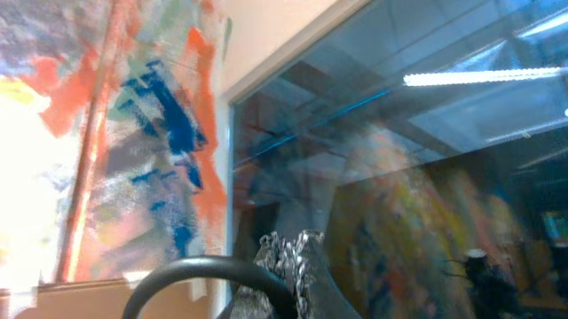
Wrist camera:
In this image, the depth of the point at column 139, row 51 is roughly 106 centimeters.
From the camera's viewpoint, the closer of the point at column 48, row 258 and the point at column 80, row 25 is the point at column 48, row 258.
Along the camera's viewing axis, the point at column 285, row 194 is 102 centimeters out.
